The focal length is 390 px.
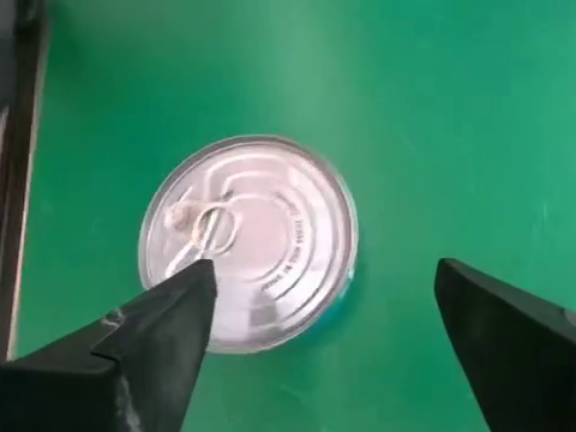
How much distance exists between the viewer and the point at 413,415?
0.490 feet

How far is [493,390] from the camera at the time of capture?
0.264 ft

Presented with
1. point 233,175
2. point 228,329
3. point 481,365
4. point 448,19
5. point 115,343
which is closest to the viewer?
point 115,343

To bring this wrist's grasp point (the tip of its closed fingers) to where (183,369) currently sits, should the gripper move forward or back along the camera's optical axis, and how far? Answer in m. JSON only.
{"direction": "back", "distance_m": 0.027}

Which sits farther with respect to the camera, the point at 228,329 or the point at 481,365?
the point at 228,329

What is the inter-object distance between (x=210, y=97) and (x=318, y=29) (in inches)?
2.83

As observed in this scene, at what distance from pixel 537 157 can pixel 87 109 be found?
24.6cm

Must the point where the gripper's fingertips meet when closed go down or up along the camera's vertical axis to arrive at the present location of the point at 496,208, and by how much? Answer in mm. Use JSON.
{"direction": "up", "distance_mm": 21}

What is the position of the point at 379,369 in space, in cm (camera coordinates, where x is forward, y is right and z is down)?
(15.7, 3.7, 6.2)

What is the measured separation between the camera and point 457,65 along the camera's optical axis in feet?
0.629

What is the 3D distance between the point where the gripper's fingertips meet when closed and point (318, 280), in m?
0.037

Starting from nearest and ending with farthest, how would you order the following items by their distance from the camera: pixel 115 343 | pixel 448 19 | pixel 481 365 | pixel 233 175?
pixel 115 343, pixel 481 365, pixel 233 175, pixel 448 19

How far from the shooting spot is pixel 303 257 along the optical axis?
14.9 cm

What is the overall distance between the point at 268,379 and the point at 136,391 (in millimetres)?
112

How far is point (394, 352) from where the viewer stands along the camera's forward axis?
0.158 m

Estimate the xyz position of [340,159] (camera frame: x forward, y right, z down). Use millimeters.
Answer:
(190, 26, -28)

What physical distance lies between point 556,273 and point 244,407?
0.457ft

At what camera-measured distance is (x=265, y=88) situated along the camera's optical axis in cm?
21.3

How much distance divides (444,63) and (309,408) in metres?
0.175

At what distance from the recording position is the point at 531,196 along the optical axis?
0.164 m

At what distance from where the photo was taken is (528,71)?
182mm

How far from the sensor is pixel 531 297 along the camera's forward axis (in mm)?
79

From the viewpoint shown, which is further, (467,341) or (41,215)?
(41,215)

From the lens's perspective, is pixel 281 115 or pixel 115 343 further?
pixel 281 115

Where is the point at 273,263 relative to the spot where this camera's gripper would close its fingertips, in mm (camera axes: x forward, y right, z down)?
(43, -19, 0)

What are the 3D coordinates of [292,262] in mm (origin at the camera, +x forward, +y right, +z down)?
(150, 2, 18)

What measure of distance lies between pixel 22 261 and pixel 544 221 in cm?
25.9
